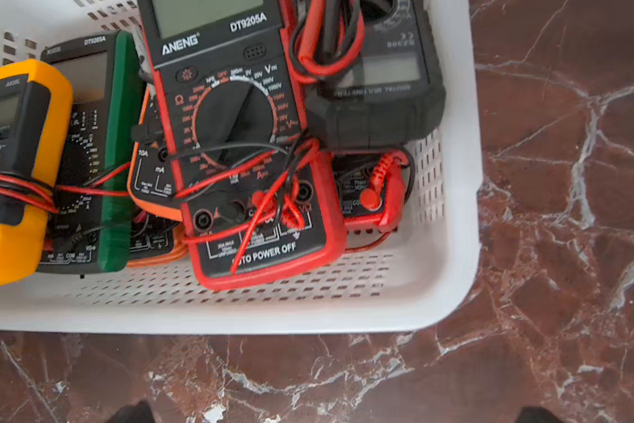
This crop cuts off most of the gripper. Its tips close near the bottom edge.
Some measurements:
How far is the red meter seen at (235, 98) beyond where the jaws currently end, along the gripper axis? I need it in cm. 14.8 cm.
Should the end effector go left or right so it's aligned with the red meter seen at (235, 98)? Left.
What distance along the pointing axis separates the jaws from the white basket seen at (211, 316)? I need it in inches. 4.1 in.
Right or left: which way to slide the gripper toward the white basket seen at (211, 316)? Left.
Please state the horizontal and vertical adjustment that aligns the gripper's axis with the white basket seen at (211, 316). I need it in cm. Left 6.9 cm and down 6.2 cm.
